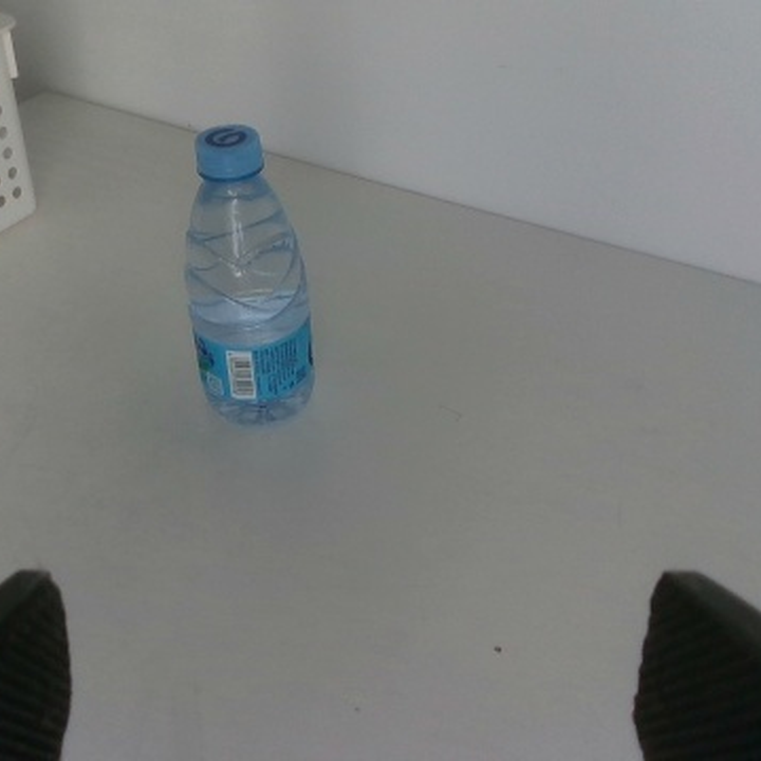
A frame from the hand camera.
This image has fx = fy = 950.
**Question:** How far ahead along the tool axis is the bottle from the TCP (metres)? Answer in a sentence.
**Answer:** The bottle is 0.367 m ahead.

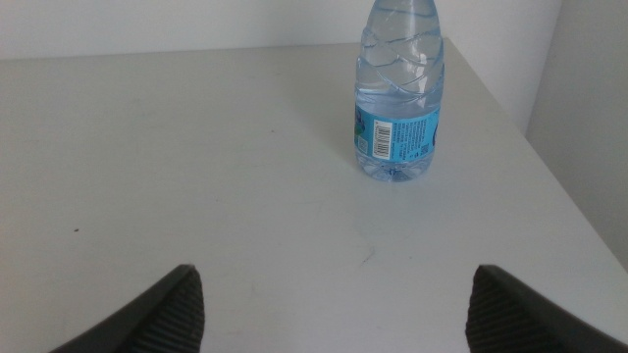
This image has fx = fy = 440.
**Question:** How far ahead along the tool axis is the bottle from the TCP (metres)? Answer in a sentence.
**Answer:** The bottle is 0.215 m ahead.

